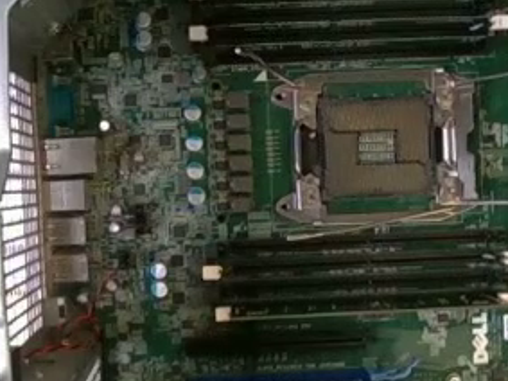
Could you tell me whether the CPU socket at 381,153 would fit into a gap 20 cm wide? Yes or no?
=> Yes.
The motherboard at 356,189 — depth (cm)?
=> 35.6 cm.
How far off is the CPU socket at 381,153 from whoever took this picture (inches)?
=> 14.0 in.
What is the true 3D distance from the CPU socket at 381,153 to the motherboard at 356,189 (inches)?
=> 0.9 in.
